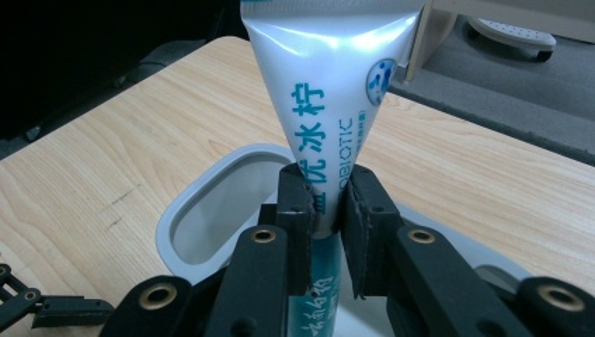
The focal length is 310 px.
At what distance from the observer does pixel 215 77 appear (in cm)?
40.2

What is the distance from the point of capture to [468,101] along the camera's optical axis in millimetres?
1260

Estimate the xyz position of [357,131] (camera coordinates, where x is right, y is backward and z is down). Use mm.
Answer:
(16, -81, -10)

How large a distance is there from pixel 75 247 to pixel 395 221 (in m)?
0.275

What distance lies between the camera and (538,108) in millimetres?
1216

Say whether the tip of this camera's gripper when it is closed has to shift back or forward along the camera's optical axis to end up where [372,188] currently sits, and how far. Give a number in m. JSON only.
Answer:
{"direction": "back", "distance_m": 0.026}

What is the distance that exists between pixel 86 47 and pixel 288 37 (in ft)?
4.912

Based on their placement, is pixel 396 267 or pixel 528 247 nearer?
pixel 396 267

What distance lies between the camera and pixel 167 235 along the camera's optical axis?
0.435ft

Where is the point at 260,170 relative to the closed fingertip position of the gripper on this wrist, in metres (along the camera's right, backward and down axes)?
(-0.029, -0.055, -0.005)

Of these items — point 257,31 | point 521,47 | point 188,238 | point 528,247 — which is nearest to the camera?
point 257,31

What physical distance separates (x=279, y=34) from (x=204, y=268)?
7.3cm

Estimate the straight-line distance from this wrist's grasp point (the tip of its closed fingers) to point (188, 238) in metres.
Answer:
0.077

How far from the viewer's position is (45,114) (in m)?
1.229

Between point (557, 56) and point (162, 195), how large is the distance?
6.158 ft

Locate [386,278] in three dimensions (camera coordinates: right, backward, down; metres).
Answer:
(0.023, -0.079, 0.029)

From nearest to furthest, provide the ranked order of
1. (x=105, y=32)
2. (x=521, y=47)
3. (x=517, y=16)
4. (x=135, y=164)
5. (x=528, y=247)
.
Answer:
(x=528, y=247) → (x=135, y=164) → (x=517, y=16) → (x=105, y=32) → (x=521, y=47)

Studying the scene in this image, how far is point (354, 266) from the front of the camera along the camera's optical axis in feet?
0.279

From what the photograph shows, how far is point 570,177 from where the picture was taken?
0.277 m

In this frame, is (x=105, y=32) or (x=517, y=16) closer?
(x=517, y=16)

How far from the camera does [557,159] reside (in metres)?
0.292

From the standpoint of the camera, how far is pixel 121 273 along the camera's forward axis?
0.762 ft

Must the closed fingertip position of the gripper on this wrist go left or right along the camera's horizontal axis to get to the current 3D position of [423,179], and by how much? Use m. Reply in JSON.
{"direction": "right", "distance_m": 0.108}

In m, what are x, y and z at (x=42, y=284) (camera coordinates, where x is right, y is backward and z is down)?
(-0.193, -0.230, 0.088)

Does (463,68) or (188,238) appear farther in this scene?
(463,68)

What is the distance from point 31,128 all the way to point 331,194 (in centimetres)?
156.5

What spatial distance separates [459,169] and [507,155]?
2.15 inches
